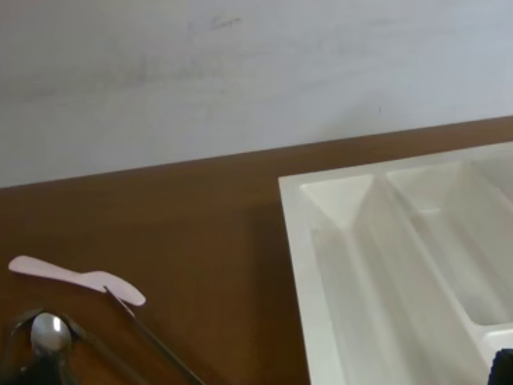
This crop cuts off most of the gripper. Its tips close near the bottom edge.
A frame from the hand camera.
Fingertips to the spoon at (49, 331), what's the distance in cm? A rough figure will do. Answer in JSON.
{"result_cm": 31}
